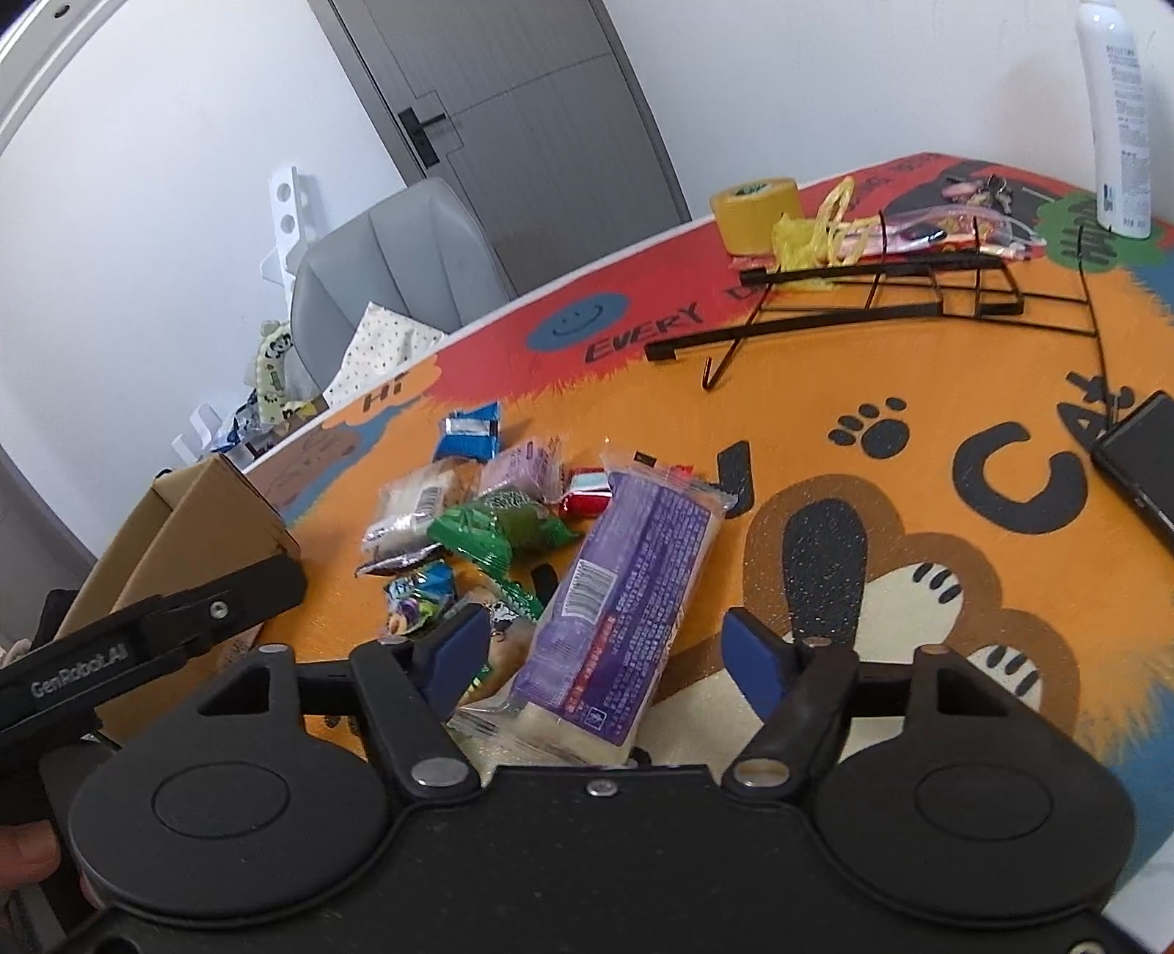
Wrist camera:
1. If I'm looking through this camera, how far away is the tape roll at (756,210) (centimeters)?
It's about 40.7 cm away.
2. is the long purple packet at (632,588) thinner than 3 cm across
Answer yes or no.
no
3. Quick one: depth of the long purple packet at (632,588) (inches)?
About 7.8 in.
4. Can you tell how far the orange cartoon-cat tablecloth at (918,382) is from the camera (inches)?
10.1 in.
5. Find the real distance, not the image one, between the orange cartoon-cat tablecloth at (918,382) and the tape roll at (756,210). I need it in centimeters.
Best guess: 23.4 cm.
